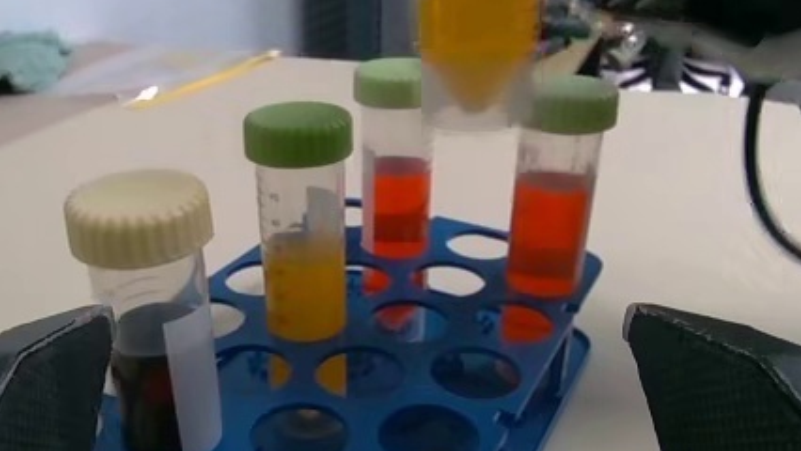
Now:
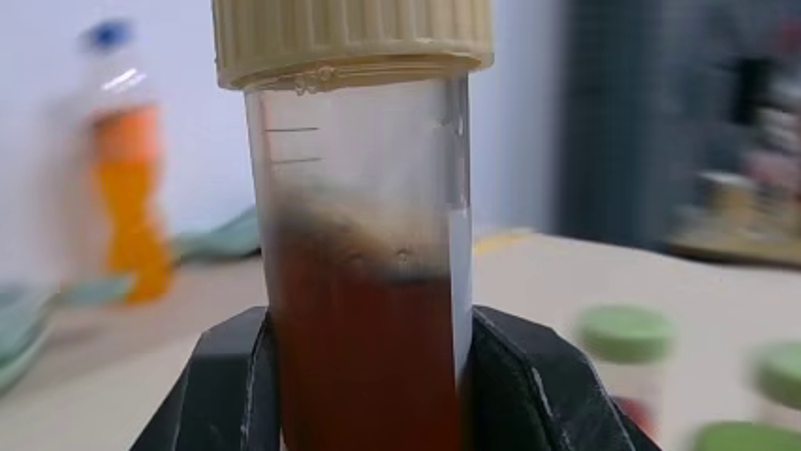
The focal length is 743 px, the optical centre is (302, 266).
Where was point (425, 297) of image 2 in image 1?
moved
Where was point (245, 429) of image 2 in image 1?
on the gripper
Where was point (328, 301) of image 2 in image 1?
moved
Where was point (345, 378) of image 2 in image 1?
moved
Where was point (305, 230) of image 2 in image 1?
moved
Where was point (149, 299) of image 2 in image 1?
out of view
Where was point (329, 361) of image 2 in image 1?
moved
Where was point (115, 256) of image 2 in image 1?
out of view
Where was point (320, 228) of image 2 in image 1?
moved
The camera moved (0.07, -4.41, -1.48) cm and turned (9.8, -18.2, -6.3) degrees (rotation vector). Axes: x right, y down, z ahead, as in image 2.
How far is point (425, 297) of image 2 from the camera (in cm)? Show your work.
Same point in image 1: it moved, so can't triangulate
Depth ≈ 8.1 cm
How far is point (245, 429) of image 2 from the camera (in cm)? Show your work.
Same point in image 1: it moves with the camera, so can't triangulate
Depth ≈ 6.9 cm
